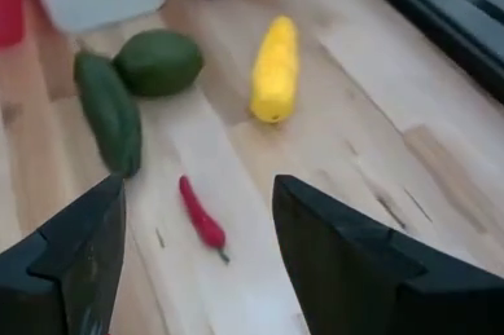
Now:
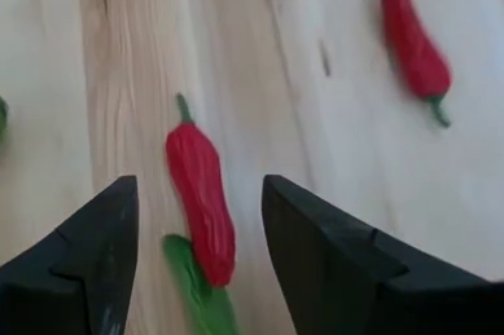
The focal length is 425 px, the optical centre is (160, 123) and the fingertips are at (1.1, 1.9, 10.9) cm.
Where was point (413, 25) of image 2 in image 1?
[199, 210]
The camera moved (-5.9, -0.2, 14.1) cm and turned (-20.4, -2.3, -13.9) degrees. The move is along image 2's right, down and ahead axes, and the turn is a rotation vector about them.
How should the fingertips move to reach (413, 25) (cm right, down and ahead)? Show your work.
Match in image 1: (199, 210)
Lens distortion: small
Corrected for the turn = (199, 210) rotated by (20.4, 2.3, 13.9) degrees = (212, 67)
Parallax in x = 212 - 413 = -201 px
Pixels from centre = 212 - 160 = 52 px
Depth = (focal length × move right - pixels from centre × move ahead) / parallax = (425 × (-5.9) - 52 × 14.1) / (-201) = (-2507.5 - 733.2) / (-201) = -3240.7 / (-201) = 16.1 cm
Right of the camera = (x - centre x) × depth / focal length = (413 - 160) × 16.1 / 425 = 9.6 cm
Down from the camera = (y - centre y) × depth / focal length = (25 - 123) × 16.1 / 425 = -3.7 cm
Offset = (right, down, depth) - fingertips = (9.6, -3.7, 16.1) - (1.1, 1.9, 10.9) = (8.5, -5.6, 5.2) cm
Would the fingertips close on that exact spot? no
